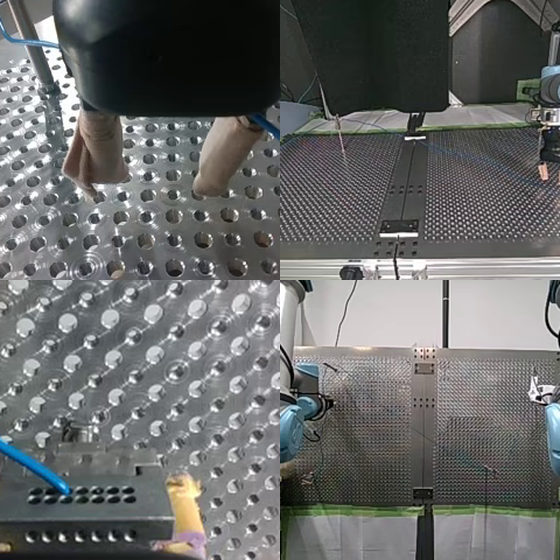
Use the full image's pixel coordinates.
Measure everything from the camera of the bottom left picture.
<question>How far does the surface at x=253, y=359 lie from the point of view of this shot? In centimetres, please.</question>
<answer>The camera sees the surface at x=253, y=359 at a depth of 25cm.</answer>
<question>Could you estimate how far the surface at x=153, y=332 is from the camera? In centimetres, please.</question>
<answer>The surface at x=153, y=332 sits 24cm from the camera.</answer>
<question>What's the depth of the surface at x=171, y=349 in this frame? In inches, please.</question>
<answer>The surface at x=171, y=349 appears at a camera distance of 10in.</answer>
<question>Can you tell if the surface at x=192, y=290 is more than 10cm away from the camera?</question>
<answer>yes</answer>
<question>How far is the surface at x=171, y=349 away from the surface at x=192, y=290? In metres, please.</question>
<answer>The estimated distance from the surface at x=192, y=290 to the surface at x=171, y=349 is 0.03m.</answer>
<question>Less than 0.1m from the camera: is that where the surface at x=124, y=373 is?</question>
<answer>no</answer>
